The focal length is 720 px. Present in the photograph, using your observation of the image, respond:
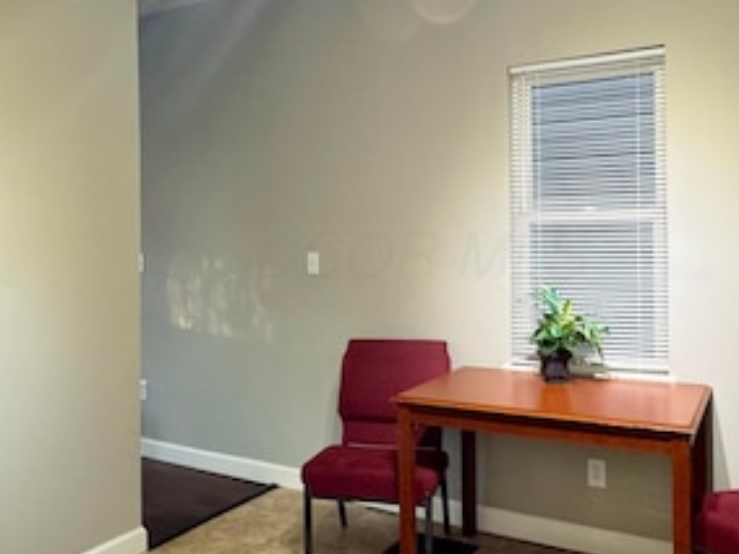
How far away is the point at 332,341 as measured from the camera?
12.0ft

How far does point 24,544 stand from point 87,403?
53cm

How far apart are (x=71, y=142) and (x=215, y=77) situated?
131 cm

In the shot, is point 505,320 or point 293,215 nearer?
point 505,320

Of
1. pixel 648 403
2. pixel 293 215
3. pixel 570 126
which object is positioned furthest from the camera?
pixel 293 215

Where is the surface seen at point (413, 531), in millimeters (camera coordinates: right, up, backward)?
(175, -928, -2655)

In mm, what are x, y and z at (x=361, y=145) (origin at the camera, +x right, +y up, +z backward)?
(-23, 650, -3503)

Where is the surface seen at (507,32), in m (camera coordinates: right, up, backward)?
(0.61, 1.07, -3.05)

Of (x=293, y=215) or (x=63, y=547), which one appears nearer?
(x=63, y=547)

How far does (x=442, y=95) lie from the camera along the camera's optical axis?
3245mm

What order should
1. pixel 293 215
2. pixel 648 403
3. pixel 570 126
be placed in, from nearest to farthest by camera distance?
pixel 648 403 → pixel 570 126 → pixel 293 215

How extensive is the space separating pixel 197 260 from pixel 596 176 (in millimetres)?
2281

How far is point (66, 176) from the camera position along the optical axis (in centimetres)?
285

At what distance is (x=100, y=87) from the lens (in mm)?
2951

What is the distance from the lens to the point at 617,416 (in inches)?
90.6

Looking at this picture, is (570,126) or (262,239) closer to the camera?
(570,126)

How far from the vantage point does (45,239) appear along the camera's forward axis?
279 centimetres

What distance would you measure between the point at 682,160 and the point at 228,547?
2.46 m

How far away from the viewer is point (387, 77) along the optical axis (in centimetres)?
340

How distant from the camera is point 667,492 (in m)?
2.76

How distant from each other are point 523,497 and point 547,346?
719mm

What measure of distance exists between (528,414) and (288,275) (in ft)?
5.75

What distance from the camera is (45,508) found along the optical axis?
2802 millimetres
